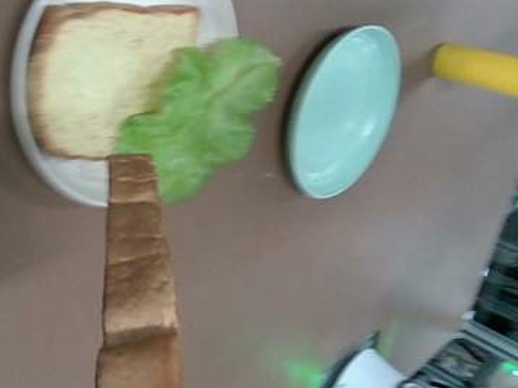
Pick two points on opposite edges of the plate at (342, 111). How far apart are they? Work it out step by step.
Physical span ≈ 20.1 cm
Opposite edges: (311, 196), (374, 26)
Span in the image = sqrt((374 - 311)^2 + (196 - 26)^2) = 181 px
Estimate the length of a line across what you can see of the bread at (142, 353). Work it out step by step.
Physical span ≈ 1.8 cm
Opposite edges: (99, 353), (178, 353)
Span in the image = 178 - 99 = 79 px
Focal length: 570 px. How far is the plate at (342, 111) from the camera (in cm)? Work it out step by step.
Depth = focal length * physical span / span in the image = 570 * 20.1 / 181 = 63.3 cm
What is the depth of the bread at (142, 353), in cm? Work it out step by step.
Depth = focal length * physical span / span in the image = 570 * 1.8 / 79 = 13.0 cm
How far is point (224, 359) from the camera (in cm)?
70.6
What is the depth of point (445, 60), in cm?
78.5
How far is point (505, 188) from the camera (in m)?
1.32
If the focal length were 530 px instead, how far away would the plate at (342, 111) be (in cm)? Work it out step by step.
Depth = focal length * physical span / span in the image = 530 * 20.1 / 181 = 58.9 cm
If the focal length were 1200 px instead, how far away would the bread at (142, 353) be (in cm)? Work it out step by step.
Depth = focal length * physical span / span in the image = 1200 * 1.8 / 79 = 27.3 cm
